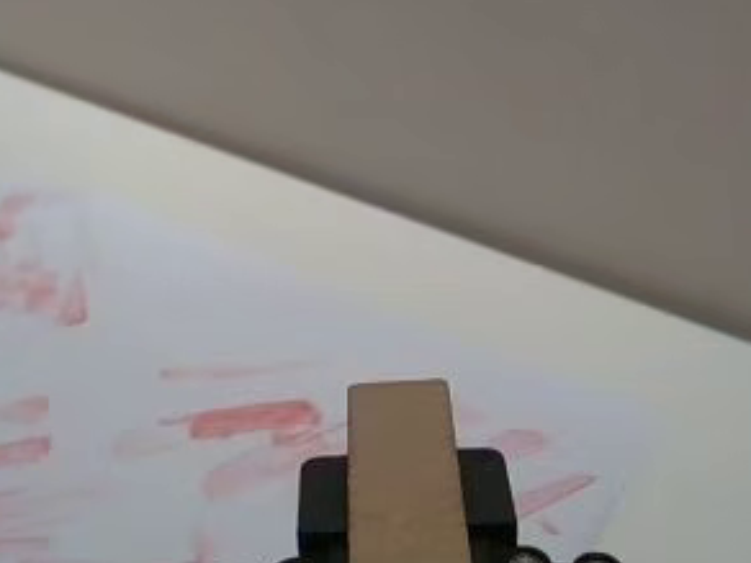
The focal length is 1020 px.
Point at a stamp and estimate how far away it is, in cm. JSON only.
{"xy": [405, 492], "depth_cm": 15.7}
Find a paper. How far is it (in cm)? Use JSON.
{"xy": [68, 407], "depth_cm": 34.0}
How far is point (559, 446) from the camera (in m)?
0.328
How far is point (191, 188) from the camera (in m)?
0.442
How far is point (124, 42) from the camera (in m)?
0.474
